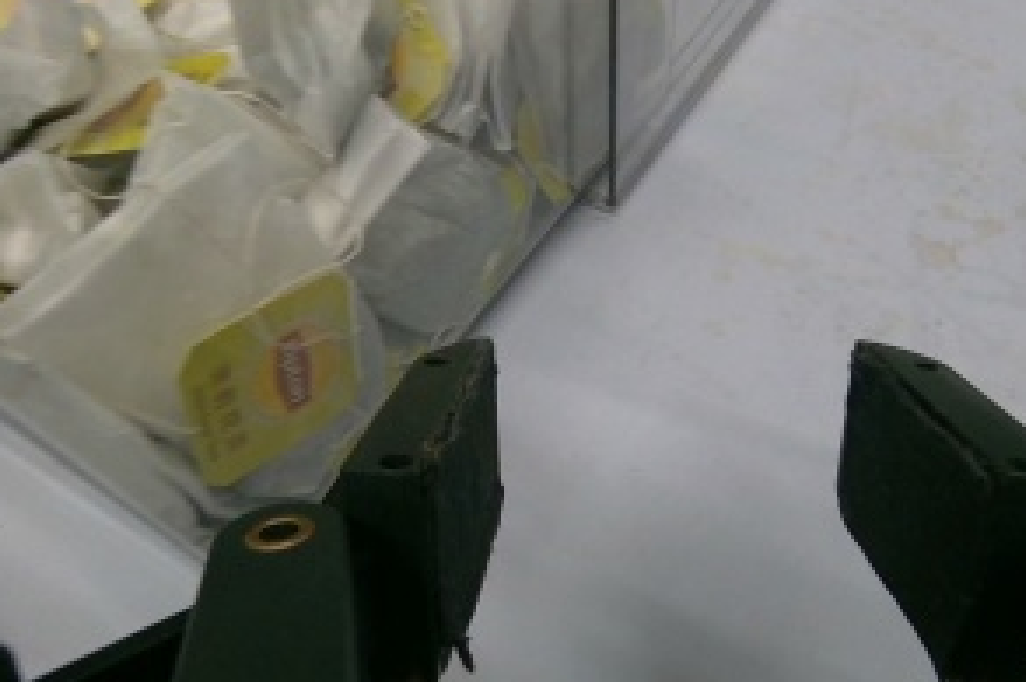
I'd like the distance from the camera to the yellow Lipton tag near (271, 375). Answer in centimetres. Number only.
11.4
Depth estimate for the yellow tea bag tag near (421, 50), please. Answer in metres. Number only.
0.134
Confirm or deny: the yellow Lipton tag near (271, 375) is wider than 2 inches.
nope
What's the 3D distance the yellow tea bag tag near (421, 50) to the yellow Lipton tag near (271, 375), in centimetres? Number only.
6.3
